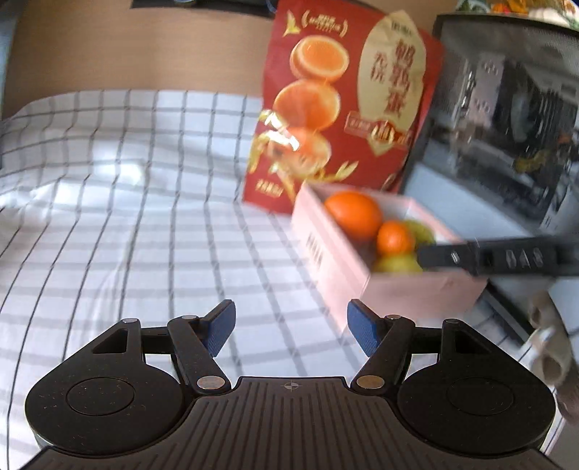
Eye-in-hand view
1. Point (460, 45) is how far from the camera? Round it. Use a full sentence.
Seen from the camera, point (460, 45) lies at a depth of 30 centimeters.
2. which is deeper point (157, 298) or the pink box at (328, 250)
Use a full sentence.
Seen from the camera, of point (157, 298) and the pink box at (328, 250) the further one is the pink box at (328, 250).
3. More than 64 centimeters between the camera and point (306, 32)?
No.
